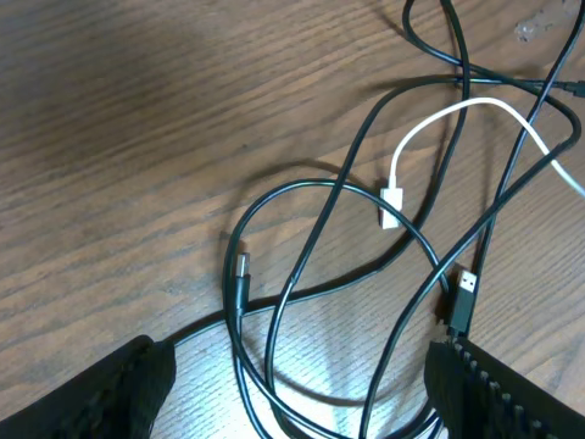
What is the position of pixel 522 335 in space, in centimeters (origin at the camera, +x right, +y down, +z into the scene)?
(16.7, 8.4, 28.1)

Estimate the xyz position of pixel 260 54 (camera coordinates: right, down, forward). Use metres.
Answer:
(-0.020, -0.103, 0.246)

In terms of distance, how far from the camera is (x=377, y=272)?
0.836 ft

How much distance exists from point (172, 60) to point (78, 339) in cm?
16.4

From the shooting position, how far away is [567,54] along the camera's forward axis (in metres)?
0.300

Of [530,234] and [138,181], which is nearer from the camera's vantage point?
[138,181]

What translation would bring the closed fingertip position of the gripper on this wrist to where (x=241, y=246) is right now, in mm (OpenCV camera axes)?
(-31, -18, 141)

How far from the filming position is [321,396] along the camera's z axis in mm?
242

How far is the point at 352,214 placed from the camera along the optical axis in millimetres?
255

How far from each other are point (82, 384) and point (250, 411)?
0.580 ft

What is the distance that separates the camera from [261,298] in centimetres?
23.7

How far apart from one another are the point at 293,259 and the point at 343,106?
0.341 feet

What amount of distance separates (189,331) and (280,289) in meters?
0.057

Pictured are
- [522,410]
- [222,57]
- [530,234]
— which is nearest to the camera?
[522,410]

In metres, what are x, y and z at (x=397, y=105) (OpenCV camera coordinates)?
(0.072, -0.078, 0.268)

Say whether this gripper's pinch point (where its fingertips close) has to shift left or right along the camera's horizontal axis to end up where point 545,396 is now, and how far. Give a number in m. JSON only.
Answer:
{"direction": "right", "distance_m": 0.042}

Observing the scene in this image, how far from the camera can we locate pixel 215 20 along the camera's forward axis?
0.240m

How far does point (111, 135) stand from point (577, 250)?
1.105 ft

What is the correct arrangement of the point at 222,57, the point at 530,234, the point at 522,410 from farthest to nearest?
the point at 530,234, the point at 222,57, the point at 522,410

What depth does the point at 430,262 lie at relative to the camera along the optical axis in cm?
26.6

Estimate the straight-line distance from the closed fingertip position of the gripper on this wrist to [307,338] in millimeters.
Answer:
152

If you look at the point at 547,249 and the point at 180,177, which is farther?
the point at 547,249

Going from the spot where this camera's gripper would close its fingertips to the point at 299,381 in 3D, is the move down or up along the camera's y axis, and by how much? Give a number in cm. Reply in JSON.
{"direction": "down", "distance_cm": 6.4}

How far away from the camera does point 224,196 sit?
0.771 ft

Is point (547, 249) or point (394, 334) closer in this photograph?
point (394, 334)

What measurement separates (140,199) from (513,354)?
0.894 ft

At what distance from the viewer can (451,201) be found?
273 mm
